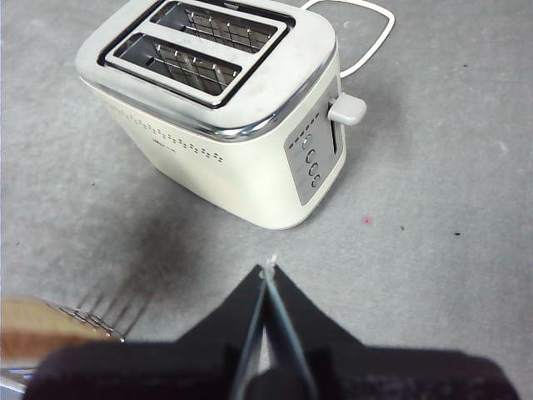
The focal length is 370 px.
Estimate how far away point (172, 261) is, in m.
0.446
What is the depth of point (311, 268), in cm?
40.5
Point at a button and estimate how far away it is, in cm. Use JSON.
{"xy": [311, 156], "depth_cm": 34.8}
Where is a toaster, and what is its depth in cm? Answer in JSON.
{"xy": [226, 108], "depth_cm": 29.3}
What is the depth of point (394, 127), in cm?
47.2
